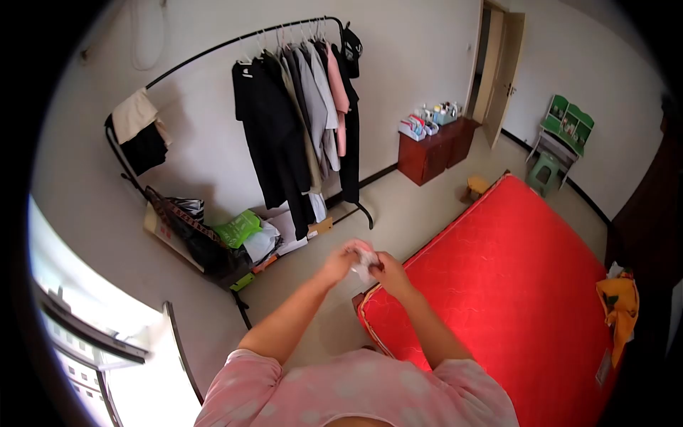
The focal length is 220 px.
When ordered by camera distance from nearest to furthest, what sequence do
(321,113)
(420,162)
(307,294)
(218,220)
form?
(307,294) < (321,113) < (218,220) < (420,162)

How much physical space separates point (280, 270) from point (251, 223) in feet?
1.641

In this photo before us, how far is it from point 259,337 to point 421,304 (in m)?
0.341

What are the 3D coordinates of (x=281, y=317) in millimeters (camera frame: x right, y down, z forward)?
(-145, 177, 352)

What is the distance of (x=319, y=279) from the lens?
41.1 cm

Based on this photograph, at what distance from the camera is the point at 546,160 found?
70.76 inches

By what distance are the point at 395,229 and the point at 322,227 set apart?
2.070ft

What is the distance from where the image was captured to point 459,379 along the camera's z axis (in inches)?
10.07

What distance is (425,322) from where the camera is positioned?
1.413 ft

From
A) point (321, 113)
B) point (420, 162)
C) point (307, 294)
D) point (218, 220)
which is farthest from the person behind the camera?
point (420, 162)

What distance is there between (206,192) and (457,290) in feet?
5.213

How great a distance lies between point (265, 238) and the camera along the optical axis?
1.321 meters

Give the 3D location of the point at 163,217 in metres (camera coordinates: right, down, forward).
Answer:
(-1.024, -0.017, 0.781)

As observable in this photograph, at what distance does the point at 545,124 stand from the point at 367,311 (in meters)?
3.029

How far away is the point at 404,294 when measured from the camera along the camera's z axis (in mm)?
458

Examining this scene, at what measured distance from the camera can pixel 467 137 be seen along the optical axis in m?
2.263

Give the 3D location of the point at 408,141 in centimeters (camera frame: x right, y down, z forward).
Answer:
(42.2, -72.0, 186.3)

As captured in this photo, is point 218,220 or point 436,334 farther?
point 218,220

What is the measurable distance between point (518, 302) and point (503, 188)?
980mm

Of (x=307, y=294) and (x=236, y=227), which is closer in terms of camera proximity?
(x=307, y=294)

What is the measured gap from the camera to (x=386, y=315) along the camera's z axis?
108.2 centimetres

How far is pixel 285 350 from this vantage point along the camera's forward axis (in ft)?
1.161

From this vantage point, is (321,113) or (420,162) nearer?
(321,113)
